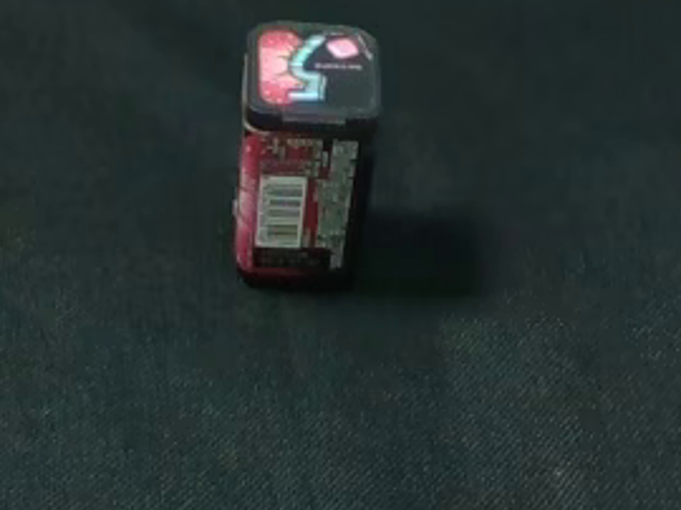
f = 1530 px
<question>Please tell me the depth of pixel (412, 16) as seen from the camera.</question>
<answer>0.621 meters.</answer>
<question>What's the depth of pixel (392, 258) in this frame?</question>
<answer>0.528 meters.</answer>
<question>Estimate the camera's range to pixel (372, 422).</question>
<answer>0.478 meters.</answer>
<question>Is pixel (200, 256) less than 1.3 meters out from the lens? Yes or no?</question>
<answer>Yes.</answer>
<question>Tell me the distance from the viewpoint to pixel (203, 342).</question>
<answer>0.493 meters.</answer>
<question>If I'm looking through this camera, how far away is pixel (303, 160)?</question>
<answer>0.472 meters.</answer>
